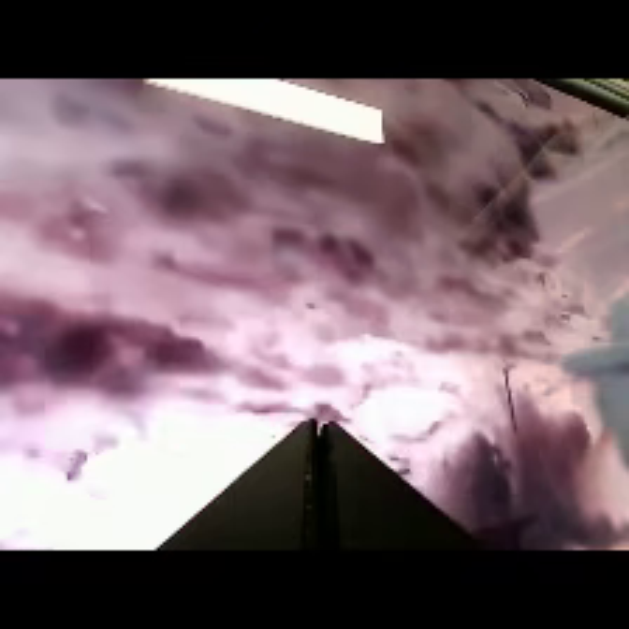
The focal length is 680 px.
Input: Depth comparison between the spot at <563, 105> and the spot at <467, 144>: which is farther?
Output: the spot at <563, 105>
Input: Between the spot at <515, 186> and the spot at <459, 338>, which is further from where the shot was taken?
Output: the spot at <515, 186>
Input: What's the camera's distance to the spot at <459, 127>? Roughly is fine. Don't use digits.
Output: eighty-nine centimetres
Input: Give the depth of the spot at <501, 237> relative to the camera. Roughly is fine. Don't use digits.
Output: eighty-four centimetres
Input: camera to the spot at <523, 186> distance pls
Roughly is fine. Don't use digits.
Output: ninety-one centimetres
